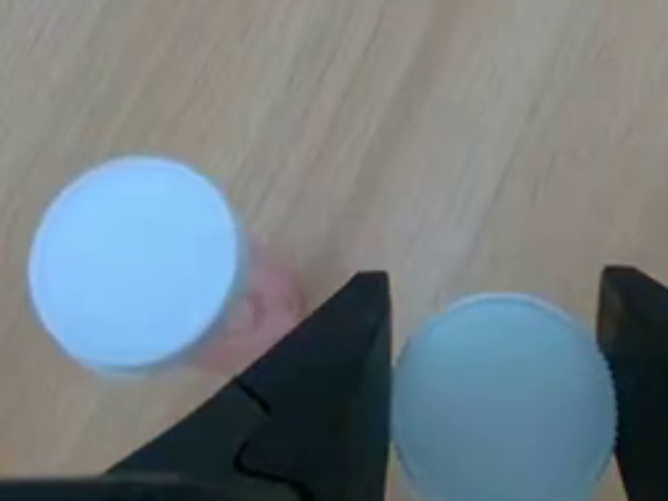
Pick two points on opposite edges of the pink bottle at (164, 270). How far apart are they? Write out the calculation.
Real size ≈ 2.6 cm
Endpoints: (70, 354), (231, 212)
Size in pixels = √((231 - 70)² + (354 - 212)²) = 215 px
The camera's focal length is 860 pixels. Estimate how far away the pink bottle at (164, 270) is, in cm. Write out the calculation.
Distance = focal length × real size / size in pixels = 860 × 2.6 / 215 = 10.4 cm
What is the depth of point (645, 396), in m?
0.087
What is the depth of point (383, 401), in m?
0.091
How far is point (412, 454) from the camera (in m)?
0.092
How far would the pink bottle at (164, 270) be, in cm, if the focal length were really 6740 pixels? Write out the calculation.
Distance = focal length × real size / size in pixels = 6740 × 2.6 / 215 = 81.5 cm
